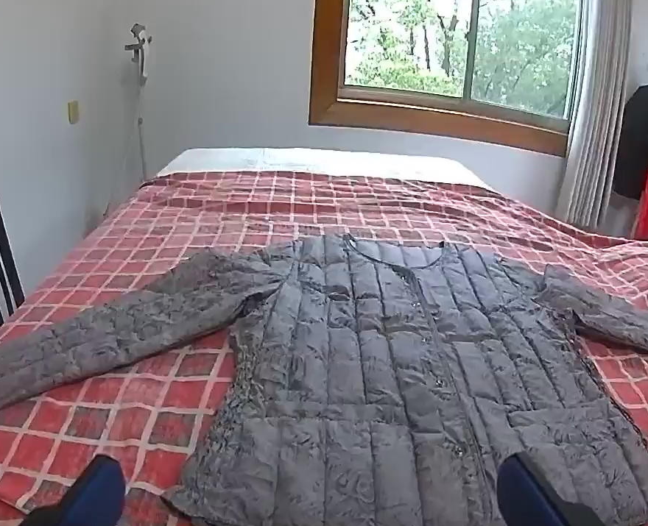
Q1. Say how far the spot at (x=164, y=292) is from the spot at (x=255, y=152). Use centimetres.
A1. Around 98.9cm.

Q2. If I'm looking through this camera, how far away is the jacket at (x=406, y=390)? Use centimetres.
A2. Around 41.6cm.

Q3. From the camera, how far is the bed at (x=30, y=441)? Use centimetres.
A3. Around 34.5cm.

